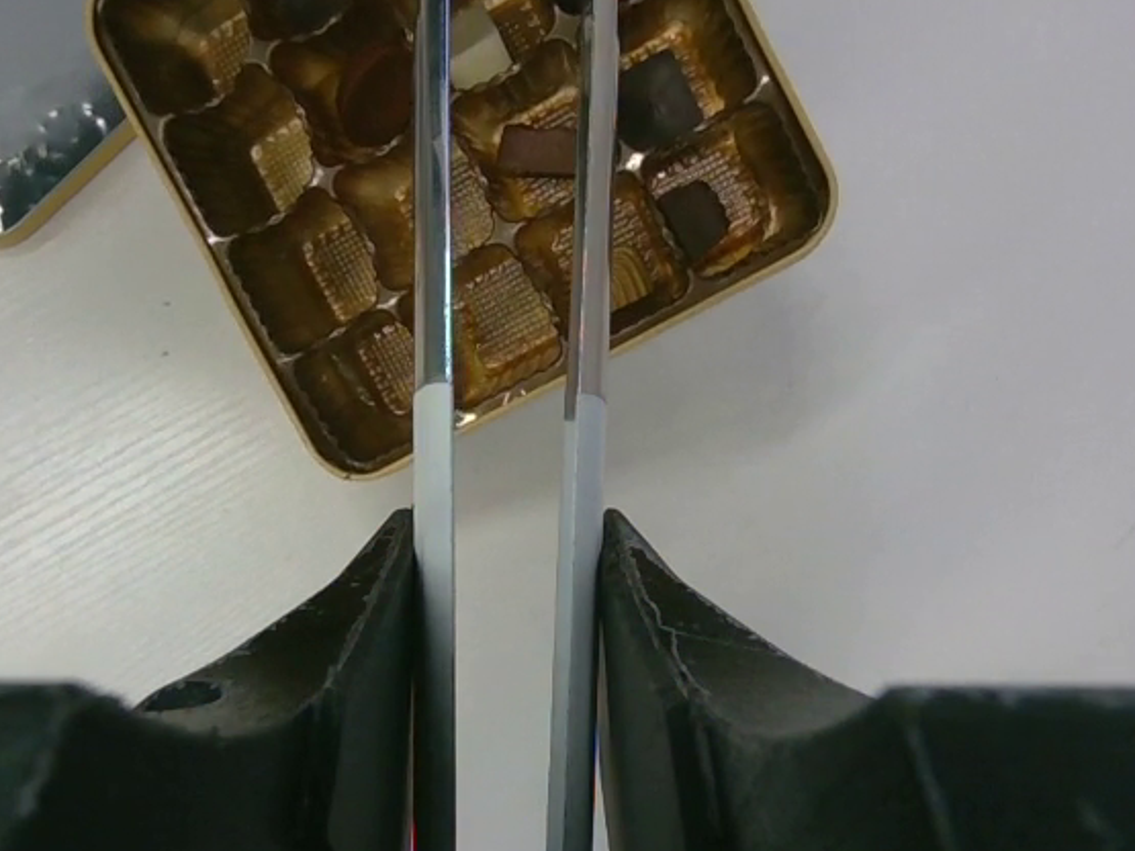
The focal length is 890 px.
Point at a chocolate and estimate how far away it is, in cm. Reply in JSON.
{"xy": [659, 105], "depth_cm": 25.9}
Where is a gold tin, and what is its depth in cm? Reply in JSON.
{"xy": [250, 23], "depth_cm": 29.2}
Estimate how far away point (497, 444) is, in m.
0.351
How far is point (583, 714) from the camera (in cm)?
12.3
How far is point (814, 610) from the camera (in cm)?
35.1
